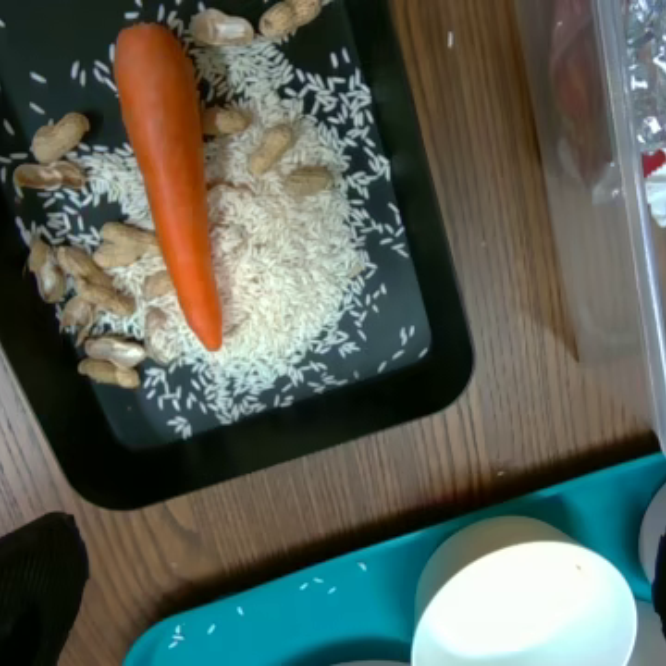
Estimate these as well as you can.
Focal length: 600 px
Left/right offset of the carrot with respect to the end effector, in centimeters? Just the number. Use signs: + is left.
+8.3
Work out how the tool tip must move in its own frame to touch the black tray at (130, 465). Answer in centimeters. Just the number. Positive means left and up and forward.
(+11.7, -11.2, +16.2)
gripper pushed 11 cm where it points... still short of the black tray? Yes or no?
yes
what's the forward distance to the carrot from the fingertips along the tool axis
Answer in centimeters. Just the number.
17.8
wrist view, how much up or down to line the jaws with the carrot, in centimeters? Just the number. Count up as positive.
+6.3
